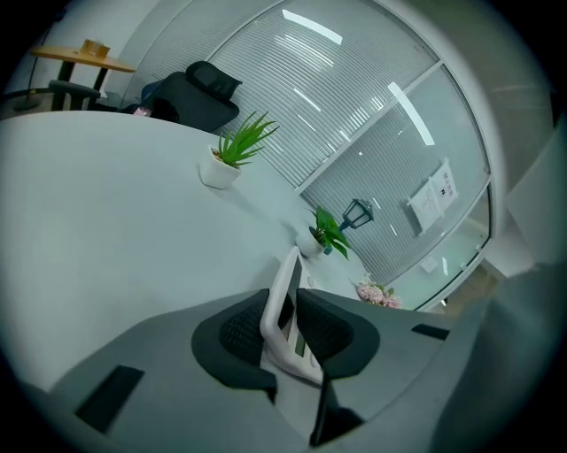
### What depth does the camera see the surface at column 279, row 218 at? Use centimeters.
About 32.3 centimeters.

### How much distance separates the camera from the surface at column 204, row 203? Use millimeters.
About 170 millimeters.

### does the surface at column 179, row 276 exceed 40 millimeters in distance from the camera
Yes.

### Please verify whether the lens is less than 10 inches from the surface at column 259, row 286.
Yes.

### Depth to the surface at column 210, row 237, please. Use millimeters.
About 144 millimeters.

